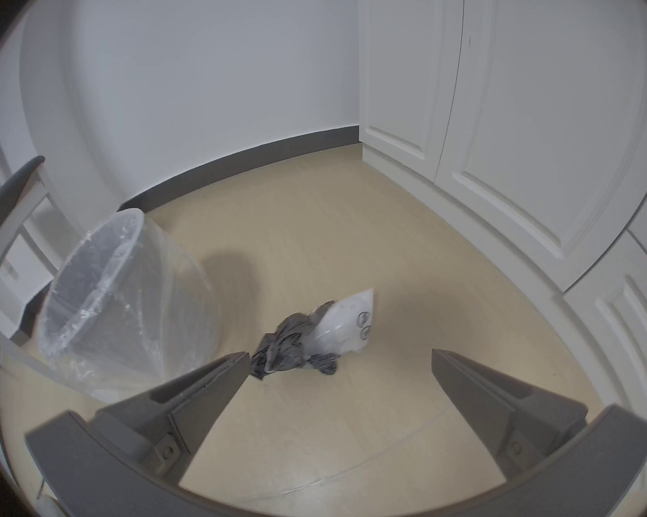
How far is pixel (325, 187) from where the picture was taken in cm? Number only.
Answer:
65.2
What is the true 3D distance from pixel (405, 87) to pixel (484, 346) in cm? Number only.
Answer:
63.1
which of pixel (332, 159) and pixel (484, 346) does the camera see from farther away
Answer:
pixel (332, 159)
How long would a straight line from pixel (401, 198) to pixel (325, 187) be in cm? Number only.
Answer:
25.7
